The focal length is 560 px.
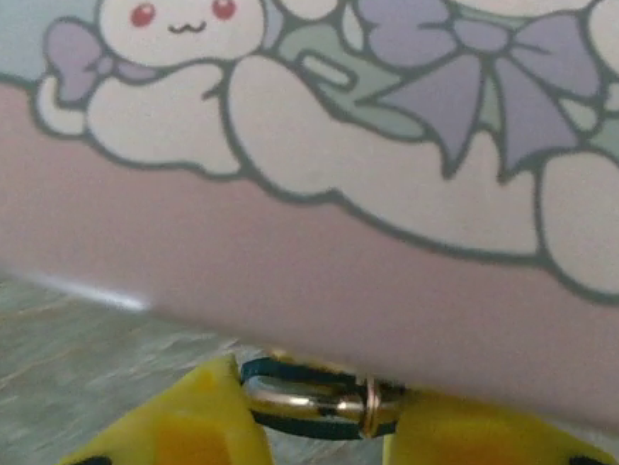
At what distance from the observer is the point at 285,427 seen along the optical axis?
7.7 cm

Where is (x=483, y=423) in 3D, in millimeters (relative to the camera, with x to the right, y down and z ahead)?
(23, 25, 72)

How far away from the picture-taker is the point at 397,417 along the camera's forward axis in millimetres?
76

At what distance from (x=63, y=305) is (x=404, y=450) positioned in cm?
11.3

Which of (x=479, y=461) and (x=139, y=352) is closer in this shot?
(x=479, y=461)

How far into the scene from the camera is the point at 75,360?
0.497 feet

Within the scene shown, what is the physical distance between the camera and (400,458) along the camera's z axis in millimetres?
69

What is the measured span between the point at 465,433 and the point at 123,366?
0.105 meters

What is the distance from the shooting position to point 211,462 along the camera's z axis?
0.226 ft

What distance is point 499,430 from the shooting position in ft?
0.229

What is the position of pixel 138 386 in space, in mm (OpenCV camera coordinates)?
(-44, 40, 149)

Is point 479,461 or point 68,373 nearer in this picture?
point 479,461

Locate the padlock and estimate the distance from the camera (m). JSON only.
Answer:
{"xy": [303, 397], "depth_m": 0.078}

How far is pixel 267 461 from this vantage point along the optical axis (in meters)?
0.068

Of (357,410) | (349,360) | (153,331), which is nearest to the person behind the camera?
(349,360)

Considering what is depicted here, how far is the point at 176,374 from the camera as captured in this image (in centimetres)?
14.8

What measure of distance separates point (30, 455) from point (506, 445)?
133mm

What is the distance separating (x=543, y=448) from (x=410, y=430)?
0.053 ft

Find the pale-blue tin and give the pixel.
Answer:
(446,133)
